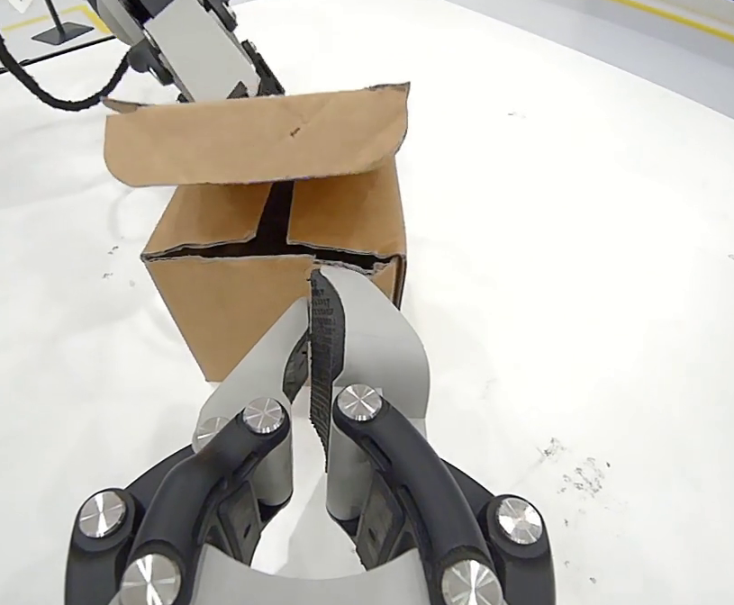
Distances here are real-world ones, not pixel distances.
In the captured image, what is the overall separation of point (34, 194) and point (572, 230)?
351mm

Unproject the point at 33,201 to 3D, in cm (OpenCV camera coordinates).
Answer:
(-23.1, -6.8, 27.7)

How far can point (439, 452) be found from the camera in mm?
175

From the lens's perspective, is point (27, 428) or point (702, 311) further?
point (702, 311)

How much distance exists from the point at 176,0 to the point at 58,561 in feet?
0.66

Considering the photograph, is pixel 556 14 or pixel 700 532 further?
pixel 556 14

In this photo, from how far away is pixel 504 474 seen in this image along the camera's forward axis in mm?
170

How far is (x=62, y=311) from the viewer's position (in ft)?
0.71

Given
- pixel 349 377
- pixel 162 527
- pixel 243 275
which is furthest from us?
pixel 243 275

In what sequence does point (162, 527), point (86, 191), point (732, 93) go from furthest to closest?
point (732, 93) > point (86, 191) > point (162, 527)

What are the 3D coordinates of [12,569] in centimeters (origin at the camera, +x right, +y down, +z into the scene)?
(-12.9, 9.7, 14.4)

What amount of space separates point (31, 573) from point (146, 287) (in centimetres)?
13.3

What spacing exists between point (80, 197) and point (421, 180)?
22.8 centimetres

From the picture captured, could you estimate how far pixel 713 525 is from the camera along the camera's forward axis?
160 millimetres

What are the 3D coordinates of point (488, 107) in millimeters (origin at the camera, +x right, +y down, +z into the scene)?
(90, -149, 341)

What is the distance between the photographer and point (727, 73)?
1.72 metres

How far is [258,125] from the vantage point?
4.19 inches

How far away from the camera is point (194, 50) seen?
0.446 feet

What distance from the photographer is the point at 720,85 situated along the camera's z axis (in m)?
1.67

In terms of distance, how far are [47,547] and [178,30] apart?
189mm

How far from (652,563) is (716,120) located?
329mm

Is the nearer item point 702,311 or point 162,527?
point 162,527

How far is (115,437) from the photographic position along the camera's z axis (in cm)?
17.5
